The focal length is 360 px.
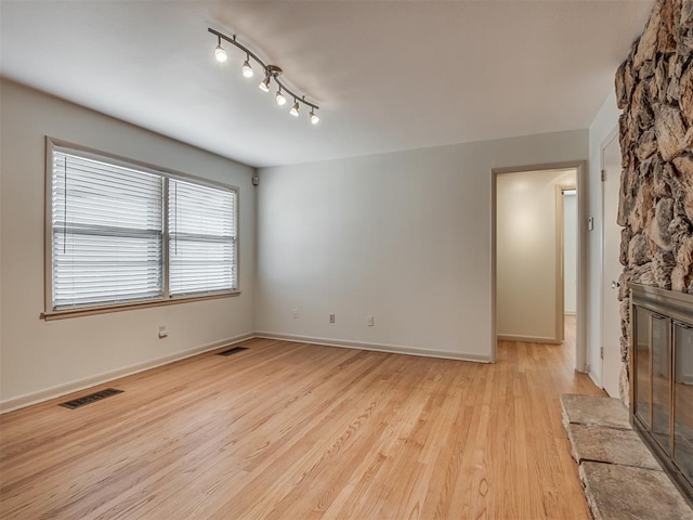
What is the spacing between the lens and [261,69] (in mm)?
2475

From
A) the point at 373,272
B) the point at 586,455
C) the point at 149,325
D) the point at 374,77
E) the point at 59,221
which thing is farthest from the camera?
the point at 373,272

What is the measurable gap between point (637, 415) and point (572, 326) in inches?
182

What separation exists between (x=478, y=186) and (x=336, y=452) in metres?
3.09

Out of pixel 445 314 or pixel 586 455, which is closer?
pixel 586 455

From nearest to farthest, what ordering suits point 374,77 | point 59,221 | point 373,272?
point 374,77
point 59,221
point 373,272

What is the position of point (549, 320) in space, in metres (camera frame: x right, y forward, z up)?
(2.75, 4.84, -0.81)

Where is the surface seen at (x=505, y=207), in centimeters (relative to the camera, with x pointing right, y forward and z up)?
(228, 513, 75)

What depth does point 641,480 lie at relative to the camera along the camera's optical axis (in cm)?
161

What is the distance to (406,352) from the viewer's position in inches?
170

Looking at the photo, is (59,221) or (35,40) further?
(59,221)

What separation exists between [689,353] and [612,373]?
1.62 metres

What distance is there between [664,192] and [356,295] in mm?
3298

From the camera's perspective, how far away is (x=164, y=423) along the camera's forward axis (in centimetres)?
251

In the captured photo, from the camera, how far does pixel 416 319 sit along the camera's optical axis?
4281mm

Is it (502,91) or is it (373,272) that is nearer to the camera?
(502,91)

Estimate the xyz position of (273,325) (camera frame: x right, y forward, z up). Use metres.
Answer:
(-1.05, 5.14, -0.94)

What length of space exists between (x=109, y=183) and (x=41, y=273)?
100 cm

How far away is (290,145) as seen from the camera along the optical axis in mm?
4160

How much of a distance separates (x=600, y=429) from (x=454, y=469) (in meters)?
0.93

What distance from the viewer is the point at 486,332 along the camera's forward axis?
12.9 ft

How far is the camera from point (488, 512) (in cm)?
160

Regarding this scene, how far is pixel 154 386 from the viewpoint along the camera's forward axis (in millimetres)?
3223
